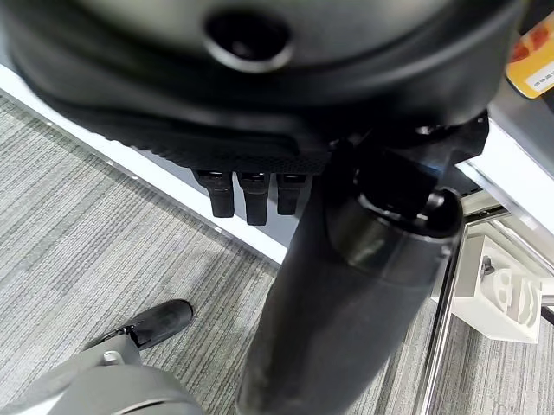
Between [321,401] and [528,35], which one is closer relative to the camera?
[321,401]

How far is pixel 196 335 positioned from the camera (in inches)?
23.59

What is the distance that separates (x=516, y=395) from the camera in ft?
2.849

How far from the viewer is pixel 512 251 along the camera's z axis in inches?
31.44

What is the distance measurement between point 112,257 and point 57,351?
0.199 meters

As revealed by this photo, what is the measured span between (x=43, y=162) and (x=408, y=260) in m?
0.776

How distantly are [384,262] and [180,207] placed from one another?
2.160 ft

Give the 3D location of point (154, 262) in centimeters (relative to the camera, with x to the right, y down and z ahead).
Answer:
(-30.9, 10.3, 60.5)

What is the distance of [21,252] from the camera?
0.527m

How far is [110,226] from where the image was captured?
0.591m

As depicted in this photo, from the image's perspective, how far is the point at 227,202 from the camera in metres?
0.153

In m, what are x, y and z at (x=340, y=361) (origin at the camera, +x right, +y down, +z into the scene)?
(0.015, 0.042, 0.076)

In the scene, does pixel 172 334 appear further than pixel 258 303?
No

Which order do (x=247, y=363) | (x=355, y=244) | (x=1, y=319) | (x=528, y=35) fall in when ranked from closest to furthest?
(x=355, y=244) < (x=247, y=363) < (x=528, y=35) < (x=1, y=319)

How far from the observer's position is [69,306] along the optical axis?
0.535m

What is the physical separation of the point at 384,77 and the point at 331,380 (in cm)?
8.1

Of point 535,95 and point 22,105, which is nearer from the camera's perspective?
point 535,95

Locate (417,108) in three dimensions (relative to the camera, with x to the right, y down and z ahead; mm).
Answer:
(27, -23, 55)

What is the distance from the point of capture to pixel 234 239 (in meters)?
0.680

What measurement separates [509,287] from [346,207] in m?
0.969

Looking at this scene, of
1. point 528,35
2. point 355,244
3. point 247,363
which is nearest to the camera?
point 355,244

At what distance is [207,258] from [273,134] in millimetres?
628

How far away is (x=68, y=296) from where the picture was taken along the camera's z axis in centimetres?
53.8
